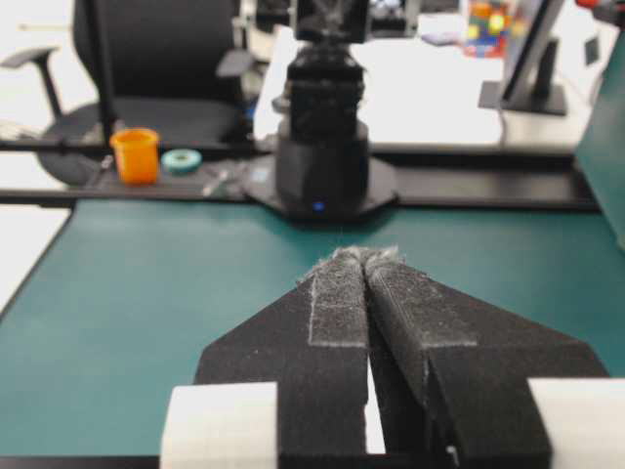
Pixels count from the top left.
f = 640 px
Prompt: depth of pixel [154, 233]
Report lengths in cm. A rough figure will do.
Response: ~77 centimeters.

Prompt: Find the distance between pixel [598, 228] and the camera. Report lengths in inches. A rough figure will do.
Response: ~32 inches.

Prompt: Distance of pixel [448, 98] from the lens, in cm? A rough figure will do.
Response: ~129 centimeters.

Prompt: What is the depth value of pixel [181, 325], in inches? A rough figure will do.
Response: ~24 inches.

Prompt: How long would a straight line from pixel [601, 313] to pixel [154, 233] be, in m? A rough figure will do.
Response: ~0.51 meters.

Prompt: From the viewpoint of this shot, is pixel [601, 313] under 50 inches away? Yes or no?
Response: Yes.

